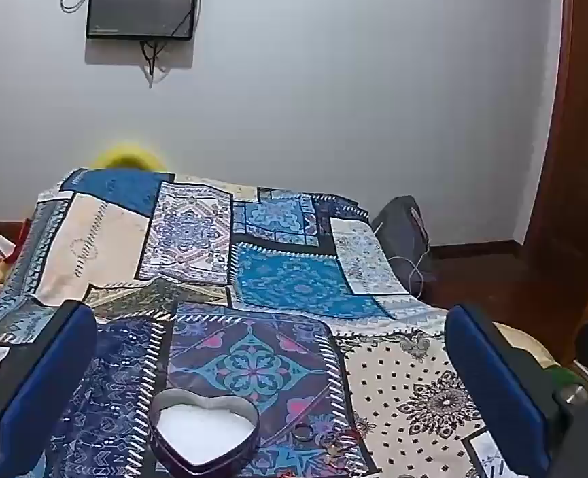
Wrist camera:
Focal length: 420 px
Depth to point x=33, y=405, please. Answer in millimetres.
Maybe 74 millimetres.
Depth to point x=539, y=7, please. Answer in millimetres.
Maybe 1687 millimetres.
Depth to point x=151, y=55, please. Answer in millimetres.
Maybe 1350 millimetres.
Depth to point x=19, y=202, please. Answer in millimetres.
Maybe 1420 millimetres.
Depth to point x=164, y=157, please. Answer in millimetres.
Maybe 1526 millimetres.
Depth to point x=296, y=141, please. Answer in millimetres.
Maybe 1644 millimetres.
